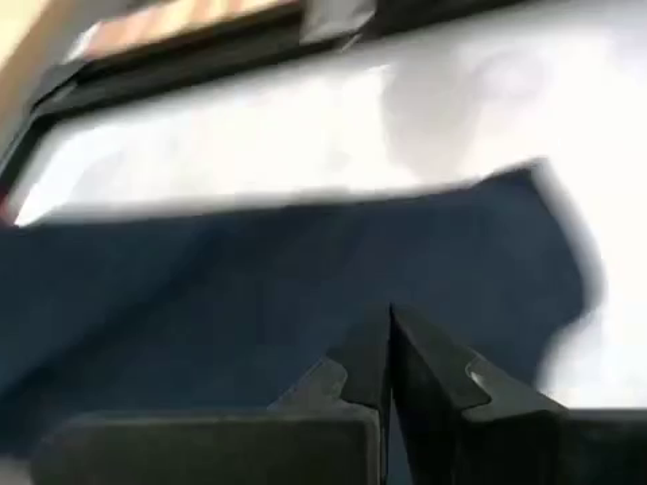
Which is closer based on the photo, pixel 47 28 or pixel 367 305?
pixel 367 305

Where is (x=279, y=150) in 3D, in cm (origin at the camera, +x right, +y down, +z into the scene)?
(-3.0, -6.5, 31.1)

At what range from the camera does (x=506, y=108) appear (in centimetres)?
25.9

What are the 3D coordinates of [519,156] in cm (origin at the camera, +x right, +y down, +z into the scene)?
(10.8, -4.7, 23.5)

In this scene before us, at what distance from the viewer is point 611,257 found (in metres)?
0.186

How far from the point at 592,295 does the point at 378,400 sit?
16.0 centimetres

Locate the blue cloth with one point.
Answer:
[248, 297]

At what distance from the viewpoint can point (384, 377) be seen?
7.0cm

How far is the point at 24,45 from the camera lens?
1.719ft

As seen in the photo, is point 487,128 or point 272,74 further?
point 272,74

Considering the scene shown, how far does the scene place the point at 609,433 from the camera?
0.110 ft

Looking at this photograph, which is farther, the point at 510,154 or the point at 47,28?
the point at 47,28

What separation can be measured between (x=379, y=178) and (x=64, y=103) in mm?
320

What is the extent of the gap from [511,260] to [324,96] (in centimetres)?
19.6

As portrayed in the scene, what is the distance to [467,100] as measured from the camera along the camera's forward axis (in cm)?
27.5

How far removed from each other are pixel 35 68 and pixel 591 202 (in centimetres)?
59.5

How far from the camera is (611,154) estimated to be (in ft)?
0.701

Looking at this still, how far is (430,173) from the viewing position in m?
0.253
